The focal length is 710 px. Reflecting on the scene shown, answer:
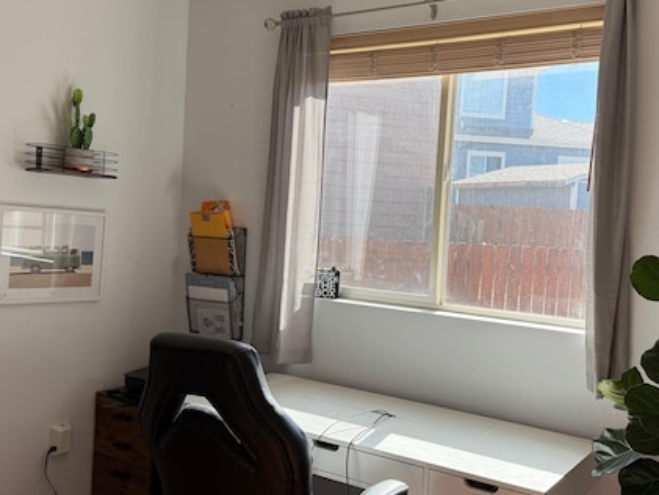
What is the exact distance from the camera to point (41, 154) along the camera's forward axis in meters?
3.00

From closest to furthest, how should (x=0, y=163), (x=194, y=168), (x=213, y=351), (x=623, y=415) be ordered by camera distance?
(x=213, y=351) → (x=623, y=415) → (x=0, y=163) → (x=194, y=168)

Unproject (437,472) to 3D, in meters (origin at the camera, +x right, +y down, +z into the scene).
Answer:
(0.33, 0.68, 2.13)

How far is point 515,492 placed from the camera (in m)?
1.98

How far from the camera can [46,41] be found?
3067mm

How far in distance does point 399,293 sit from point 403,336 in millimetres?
195

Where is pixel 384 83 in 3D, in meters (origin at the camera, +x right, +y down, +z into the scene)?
(0.24, -0.71, 3.05)

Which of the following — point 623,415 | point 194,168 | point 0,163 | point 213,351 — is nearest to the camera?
point 213,351

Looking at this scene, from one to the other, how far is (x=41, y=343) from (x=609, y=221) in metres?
2.37

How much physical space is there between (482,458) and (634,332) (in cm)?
69

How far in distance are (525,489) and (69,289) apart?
2.14 meters

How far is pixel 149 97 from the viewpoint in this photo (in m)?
3.49

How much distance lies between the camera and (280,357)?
308cm

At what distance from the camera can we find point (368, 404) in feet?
9.06

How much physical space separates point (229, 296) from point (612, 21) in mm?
2014

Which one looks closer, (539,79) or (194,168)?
(539,79)

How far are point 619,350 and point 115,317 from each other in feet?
7.40

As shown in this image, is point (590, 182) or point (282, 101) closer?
point (590, 182)

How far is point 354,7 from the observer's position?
304cm

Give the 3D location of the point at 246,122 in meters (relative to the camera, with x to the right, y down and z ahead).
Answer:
(-0.39, -0.59, 3.41)

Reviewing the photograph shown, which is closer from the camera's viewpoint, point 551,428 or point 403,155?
point 551,428

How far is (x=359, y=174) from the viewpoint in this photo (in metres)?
3.11

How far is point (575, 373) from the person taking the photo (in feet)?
8.05
